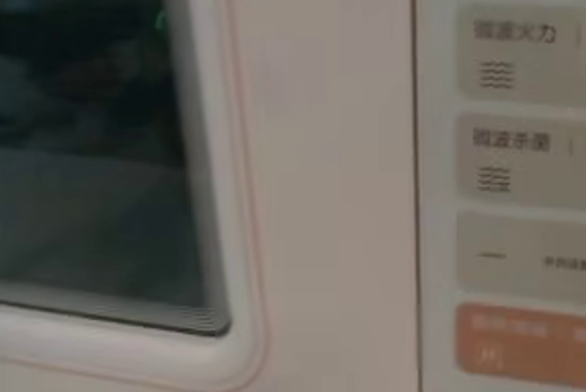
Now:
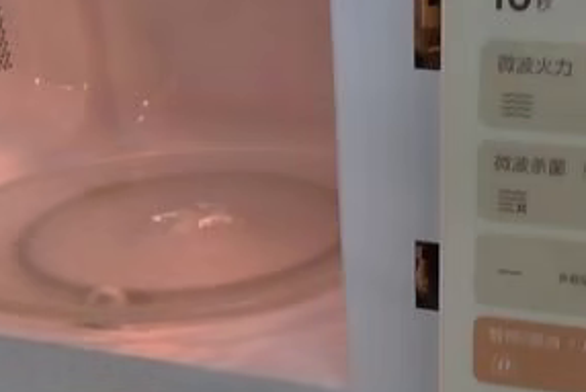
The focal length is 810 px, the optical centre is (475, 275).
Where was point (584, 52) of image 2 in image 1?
[569, 15]
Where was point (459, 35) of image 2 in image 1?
out of view
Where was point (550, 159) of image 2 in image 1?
[533, 133]
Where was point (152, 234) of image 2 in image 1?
hidden
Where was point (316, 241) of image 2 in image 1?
hidden
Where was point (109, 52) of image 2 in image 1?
hidden
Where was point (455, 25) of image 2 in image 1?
out of view
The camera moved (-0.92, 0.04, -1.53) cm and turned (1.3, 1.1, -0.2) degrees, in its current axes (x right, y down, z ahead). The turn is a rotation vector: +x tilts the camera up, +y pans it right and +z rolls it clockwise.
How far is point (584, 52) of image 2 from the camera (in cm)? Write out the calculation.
In image 1: (569, 15)
Lens distortion: small
Without the rotation = (569, 15) rotated by (-1.3, -1.1, 0.2) degrees = (554, 36)
Shift in x = 554 - 584 = -30 px
Pixels from centre = 554 - 475 = 79 px
Depth = (focal length * move right - pixels from centre * move ahead) / shift = (810 * (-0.92) - 79 * (-1.53)) / (-30) = (-745.2 - (-120.87)) / (-30) = -624.33 / (-30) = 20.8 cm
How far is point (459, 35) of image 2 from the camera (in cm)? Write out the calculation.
In image 1: out of view, so can't triangulate
Depth ≈ 20.6 cm
